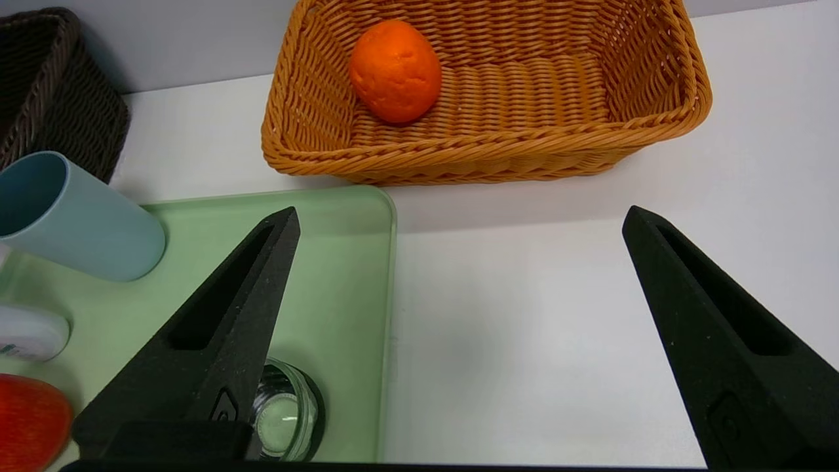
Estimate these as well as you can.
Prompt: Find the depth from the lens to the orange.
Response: around 12.5 inches

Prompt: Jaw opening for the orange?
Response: around 2.7 inches

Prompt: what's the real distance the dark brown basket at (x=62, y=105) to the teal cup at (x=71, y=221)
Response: around 5.8 inches

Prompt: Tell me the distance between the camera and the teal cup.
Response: around 11.8 inches

